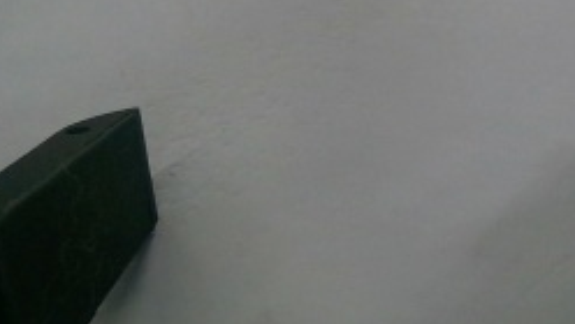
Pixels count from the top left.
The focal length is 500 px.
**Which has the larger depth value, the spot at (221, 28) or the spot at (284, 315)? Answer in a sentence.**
As for the spot at (221, 28) and the spot at (284, 315), the farther away is the spot at (221, 28).

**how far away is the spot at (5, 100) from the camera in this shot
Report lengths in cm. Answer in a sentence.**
The spot at (5, 100) has a depth from the camera of 11.5cm.

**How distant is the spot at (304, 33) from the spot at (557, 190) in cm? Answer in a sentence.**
The real-world distance between the spot at (557, 190) and the spot at (304, 33) is approximately 6.4cm.

